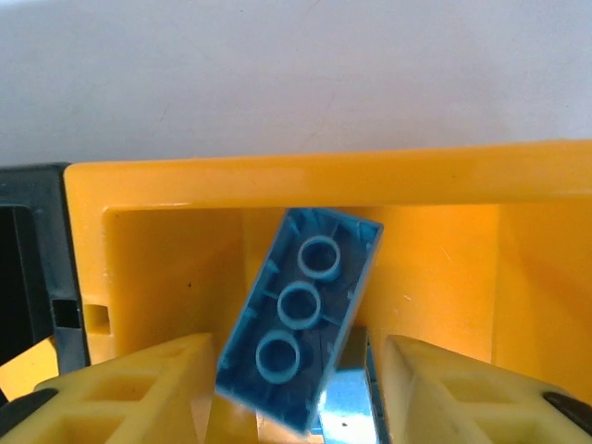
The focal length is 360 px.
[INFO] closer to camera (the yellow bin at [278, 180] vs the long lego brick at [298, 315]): The yellow bin
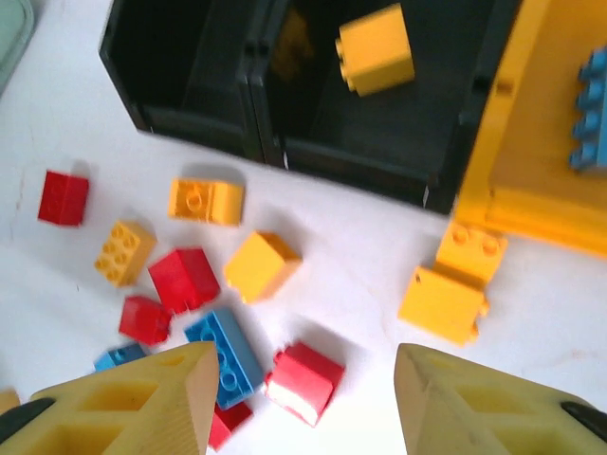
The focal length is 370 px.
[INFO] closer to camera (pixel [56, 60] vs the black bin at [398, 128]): The black bin at [398, 128]
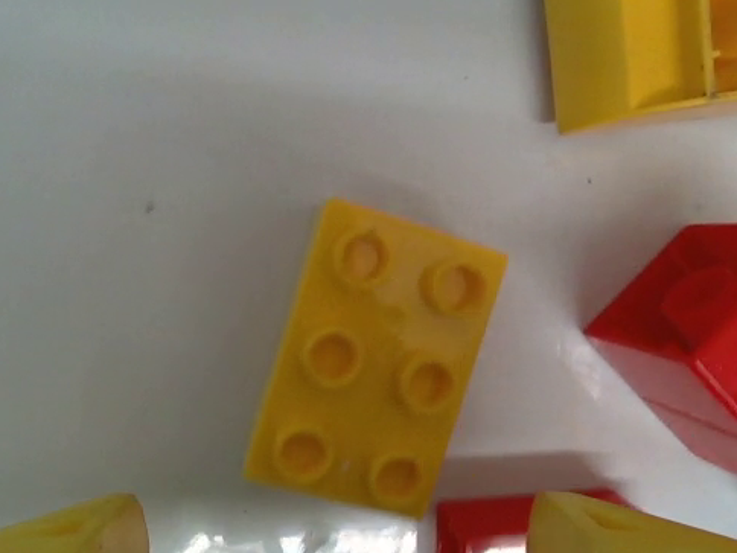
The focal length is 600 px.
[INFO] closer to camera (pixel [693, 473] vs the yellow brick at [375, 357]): The yellow brick at [375, 357]
